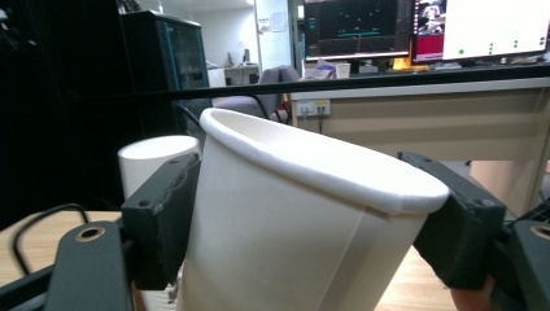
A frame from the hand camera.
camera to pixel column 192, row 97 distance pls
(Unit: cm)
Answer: About 115.7cm.
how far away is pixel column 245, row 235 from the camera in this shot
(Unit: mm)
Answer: It's roughly 63mm from the lens.
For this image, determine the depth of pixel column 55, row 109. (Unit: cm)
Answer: Estimated at 123.1cm.
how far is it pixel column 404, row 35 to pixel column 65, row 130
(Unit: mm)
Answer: They're about 1820mm apart.
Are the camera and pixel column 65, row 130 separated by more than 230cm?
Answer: No
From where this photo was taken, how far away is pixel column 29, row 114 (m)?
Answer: Around 1.163m.
